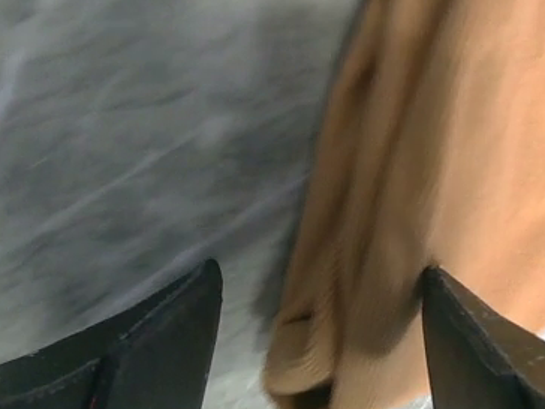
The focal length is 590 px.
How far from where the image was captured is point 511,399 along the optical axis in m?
0.069

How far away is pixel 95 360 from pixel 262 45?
0.072 m

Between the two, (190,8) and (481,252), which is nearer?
(190,8)

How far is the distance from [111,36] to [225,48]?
2.3 centimetres

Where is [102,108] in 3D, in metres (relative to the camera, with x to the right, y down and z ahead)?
(-0.032, -0.018, 0.117)

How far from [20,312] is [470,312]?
95 mm

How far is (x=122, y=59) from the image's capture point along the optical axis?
0.371 ft

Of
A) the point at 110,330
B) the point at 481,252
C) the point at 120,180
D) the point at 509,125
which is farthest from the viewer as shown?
the point at 481,252

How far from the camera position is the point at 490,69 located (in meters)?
0.133

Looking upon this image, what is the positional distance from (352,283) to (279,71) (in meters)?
0.057

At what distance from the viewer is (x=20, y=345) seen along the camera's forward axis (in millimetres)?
137

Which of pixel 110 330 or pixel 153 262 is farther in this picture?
pixel 153 262

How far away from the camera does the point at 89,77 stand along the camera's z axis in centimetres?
11.2

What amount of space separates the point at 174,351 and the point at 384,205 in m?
0.060

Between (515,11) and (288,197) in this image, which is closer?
(515,11)

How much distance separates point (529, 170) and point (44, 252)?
0.128 m

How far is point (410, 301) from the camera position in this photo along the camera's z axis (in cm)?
15.2

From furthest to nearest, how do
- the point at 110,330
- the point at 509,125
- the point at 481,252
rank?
the point at 481,252 > the point at 509,125 > the point at 110,330

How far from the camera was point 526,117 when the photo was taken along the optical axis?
0.494 feet

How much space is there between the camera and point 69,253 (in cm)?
13.1

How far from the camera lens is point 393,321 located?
0.151 meters

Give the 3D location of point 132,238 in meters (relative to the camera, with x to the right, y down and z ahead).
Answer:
(-0.031, 0.008, 0.136)

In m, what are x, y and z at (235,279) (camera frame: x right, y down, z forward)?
(-0.009, 0.020, 0.160)
